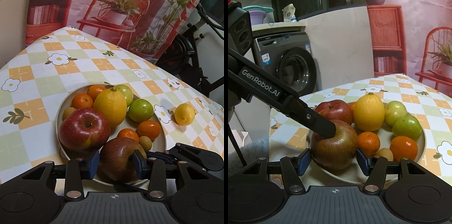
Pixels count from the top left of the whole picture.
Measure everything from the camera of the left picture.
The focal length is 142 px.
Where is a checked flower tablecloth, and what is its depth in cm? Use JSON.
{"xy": [24, 86], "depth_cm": 22.9}
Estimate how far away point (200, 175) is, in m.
0.07
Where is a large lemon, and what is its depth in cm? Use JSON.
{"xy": [110, 107], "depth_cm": 20.2}
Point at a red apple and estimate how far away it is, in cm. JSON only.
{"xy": [84, 130], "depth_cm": 16.2}
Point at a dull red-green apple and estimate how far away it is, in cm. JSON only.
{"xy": [118, 160], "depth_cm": 14.7}
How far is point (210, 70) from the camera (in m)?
1.22
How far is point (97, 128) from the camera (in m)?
0.17
